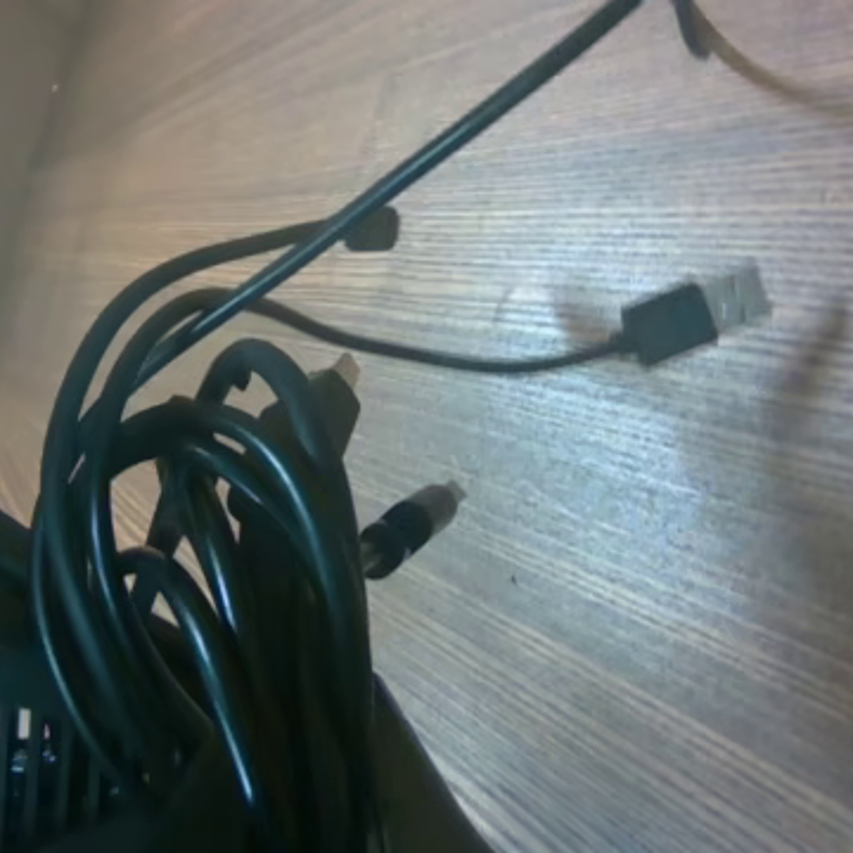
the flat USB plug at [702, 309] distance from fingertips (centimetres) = 14.8
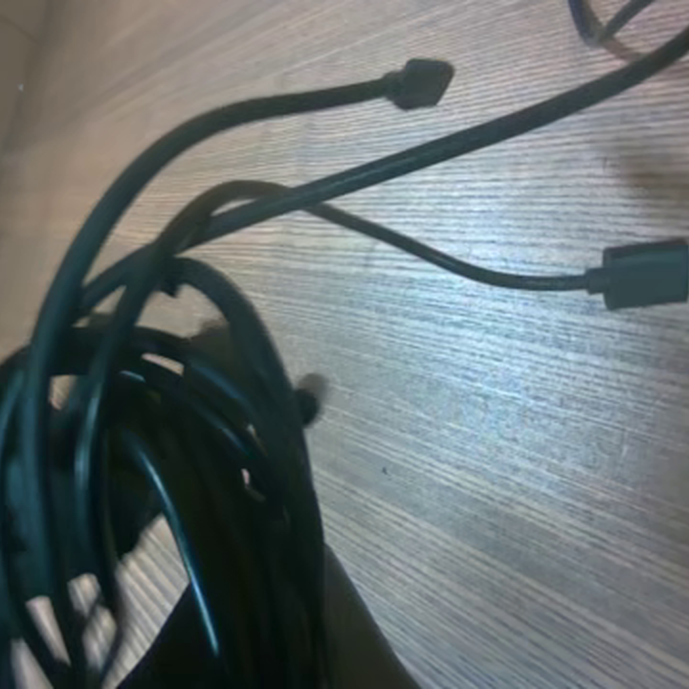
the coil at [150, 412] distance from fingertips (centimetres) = 3.1
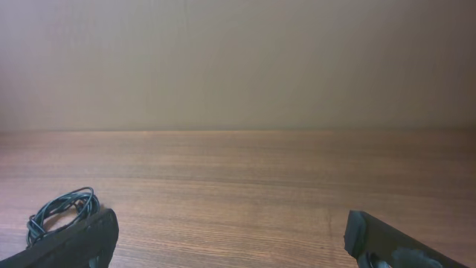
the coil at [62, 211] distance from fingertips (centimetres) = 42.6
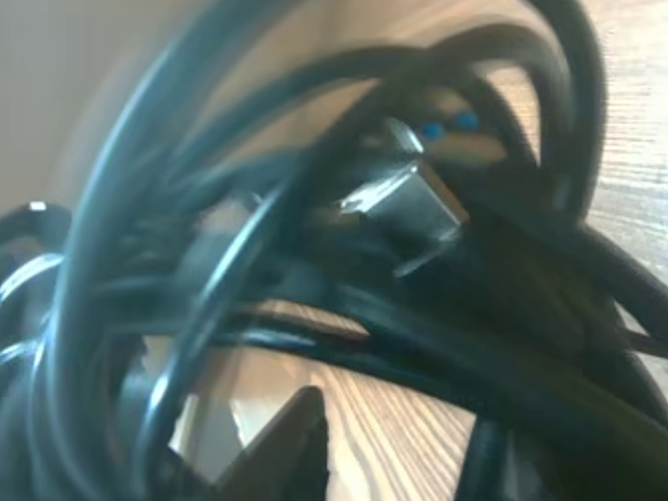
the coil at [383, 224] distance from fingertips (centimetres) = 3.2
